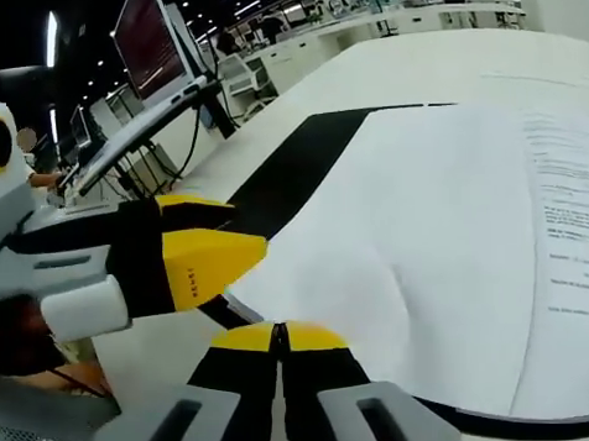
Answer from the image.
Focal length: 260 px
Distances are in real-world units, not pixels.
distance from the spot at (301, 75) to the spot at (286, 46) is roughly 39 cm
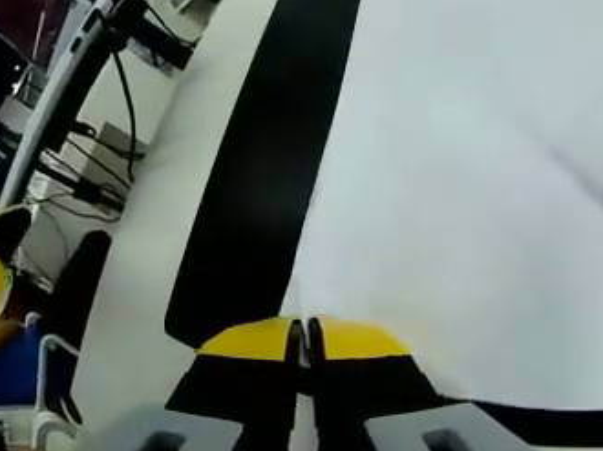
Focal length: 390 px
distance from the spot at (600, 10) to the spot at (598, 167) is roughly 6 cm
